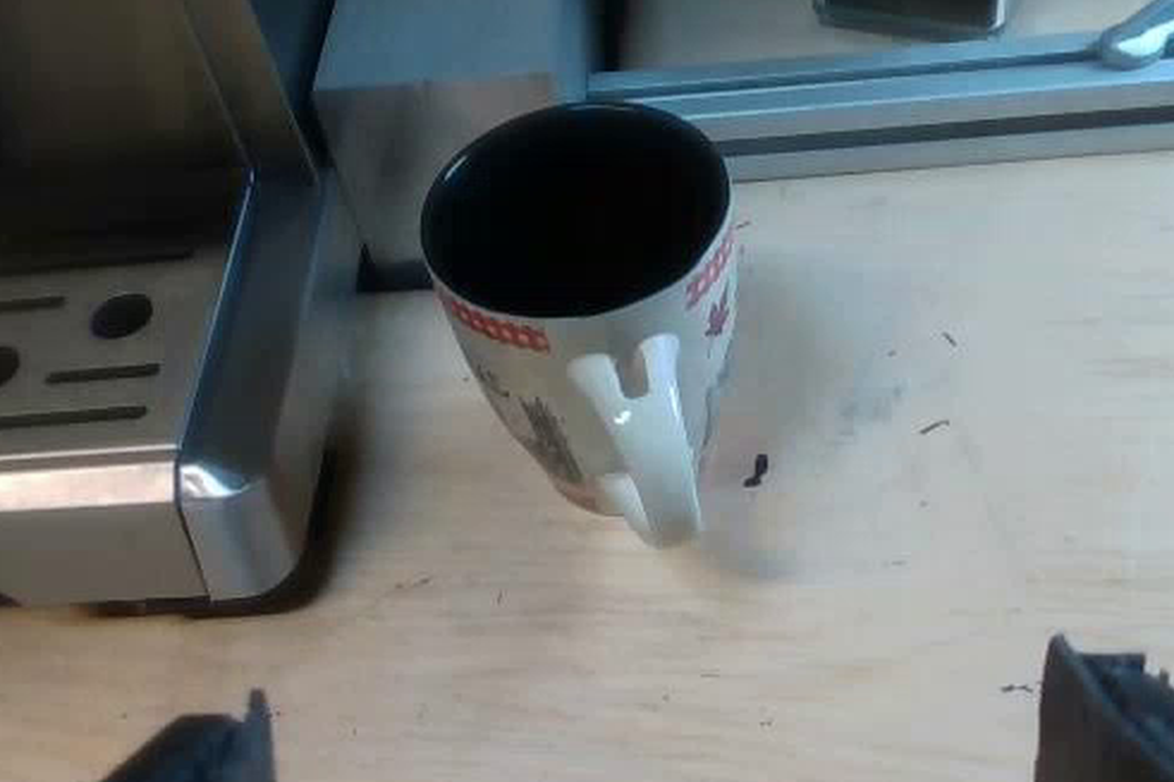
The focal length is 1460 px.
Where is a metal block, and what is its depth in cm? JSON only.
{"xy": [453, 44], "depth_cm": 46.9}
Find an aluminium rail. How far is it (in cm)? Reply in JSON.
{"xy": [940, 92], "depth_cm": 50.4}
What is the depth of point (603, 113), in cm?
40.4
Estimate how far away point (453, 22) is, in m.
0.476
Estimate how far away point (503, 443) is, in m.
0.471
